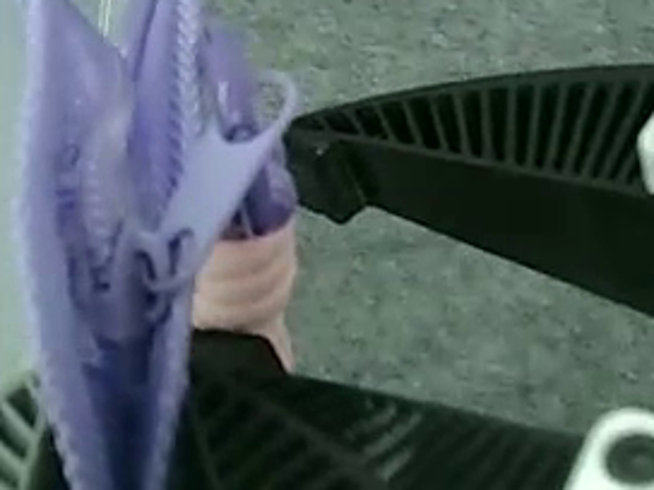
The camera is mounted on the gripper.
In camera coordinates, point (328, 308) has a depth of 38 cm.
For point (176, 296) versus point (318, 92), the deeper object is point (318, 92).
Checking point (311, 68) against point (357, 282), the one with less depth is point (357, 282).
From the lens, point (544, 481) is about 11 cm away.
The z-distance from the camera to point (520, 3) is 52 cm.
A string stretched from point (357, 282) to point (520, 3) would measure 20 cm.
